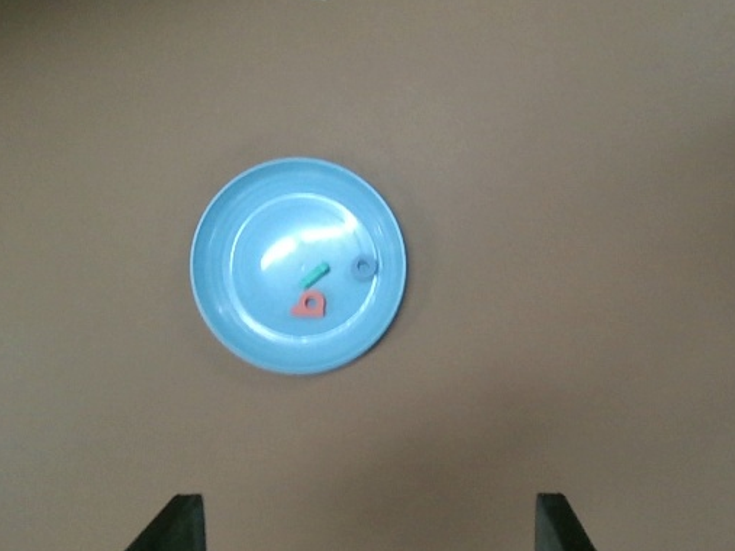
Aligning the claw with the blue plate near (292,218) in the gripper's own frame takes 10.0 cm left and 10.1 cm up.
The forward distance from the fingertips along the gripper's axis to the blue plate is 38.2 cm.
